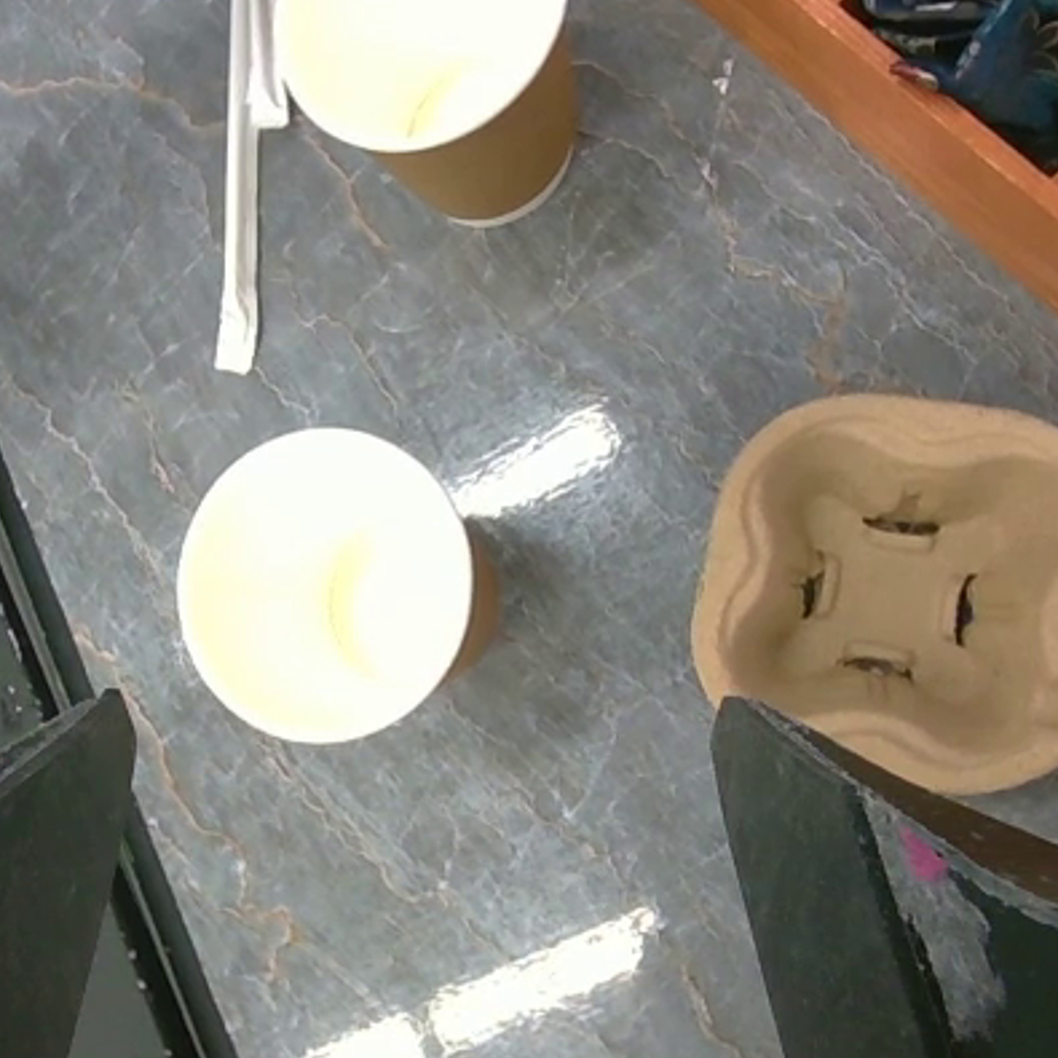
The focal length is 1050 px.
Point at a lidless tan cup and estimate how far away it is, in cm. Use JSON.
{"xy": [424, 52], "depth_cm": 37.0}
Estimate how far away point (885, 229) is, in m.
0.346
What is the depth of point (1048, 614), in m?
0.276
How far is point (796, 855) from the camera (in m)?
0.119
